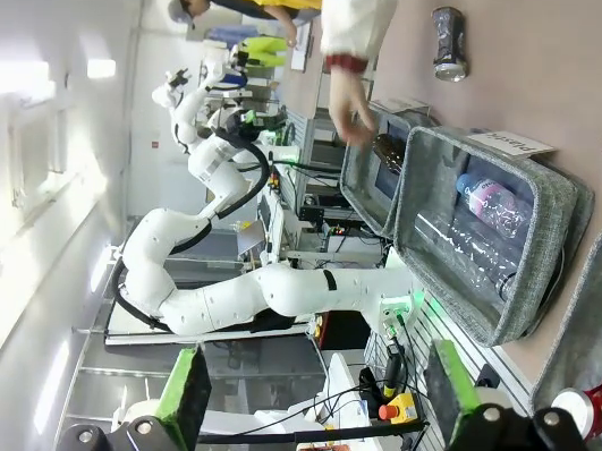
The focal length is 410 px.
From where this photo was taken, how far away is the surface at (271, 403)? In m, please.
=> It's roughly 3.55 m from the lens.
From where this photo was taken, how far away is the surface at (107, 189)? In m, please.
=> It's roughly 4.38 m from the lens.
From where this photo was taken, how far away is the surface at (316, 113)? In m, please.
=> It's roughly 2.37 m from the lens.
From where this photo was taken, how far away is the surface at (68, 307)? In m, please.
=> It's roughly 3.20 m from the lens.
